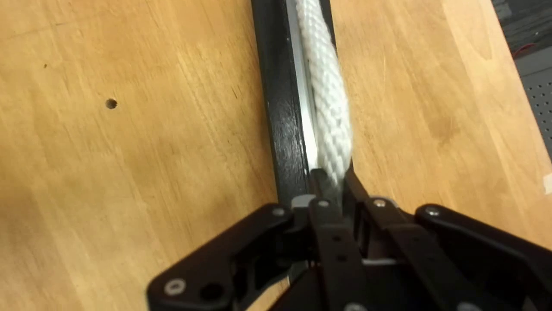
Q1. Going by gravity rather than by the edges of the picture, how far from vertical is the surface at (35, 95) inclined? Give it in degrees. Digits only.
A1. 90

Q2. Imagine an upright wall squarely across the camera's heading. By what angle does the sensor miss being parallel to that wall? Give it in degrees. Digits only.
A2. 77

